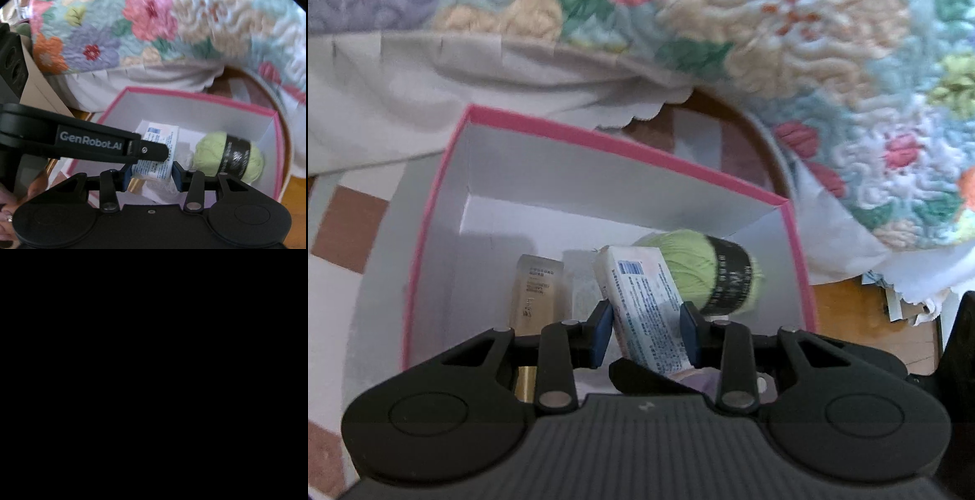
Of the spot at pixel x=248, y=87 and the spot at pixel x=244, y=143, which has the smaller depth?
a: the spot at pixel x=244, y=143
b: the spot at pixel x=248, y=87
a
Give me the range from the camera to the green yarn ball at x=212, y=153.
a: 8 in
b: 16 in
a
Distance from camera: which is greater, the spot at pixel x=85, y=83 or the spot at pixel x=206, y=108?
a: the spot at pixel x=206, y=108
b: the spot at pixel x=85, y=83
b
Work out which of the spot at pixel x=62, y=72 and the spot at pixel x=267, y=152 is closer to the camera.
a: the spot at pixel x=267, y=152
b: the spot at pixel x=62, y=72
a
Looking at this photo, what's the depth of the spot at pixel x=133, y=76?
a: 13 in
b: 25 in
a
